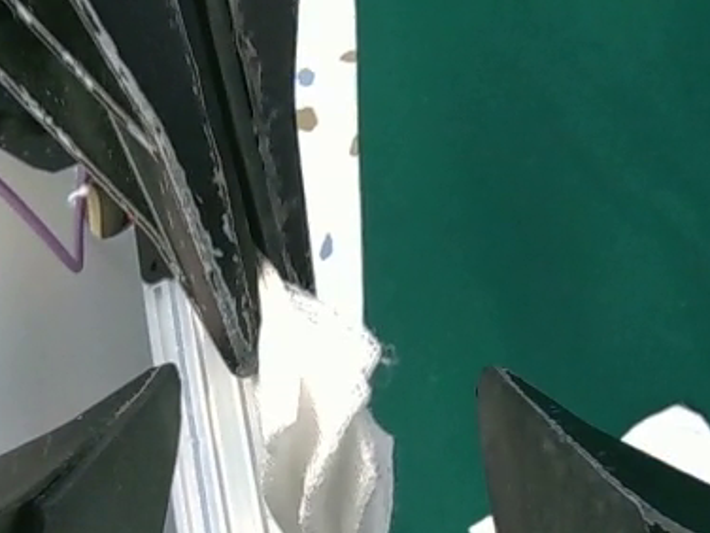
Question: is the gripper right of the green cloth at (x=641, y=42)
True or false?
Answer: False.

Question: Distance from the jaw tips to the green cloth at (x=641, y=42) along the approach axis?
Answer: Around 195 millimeters to go.

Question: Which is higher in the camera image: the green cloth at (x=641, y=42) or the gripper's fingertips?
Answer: The green cloth at (x=641, y=42) is higher in the camera image.

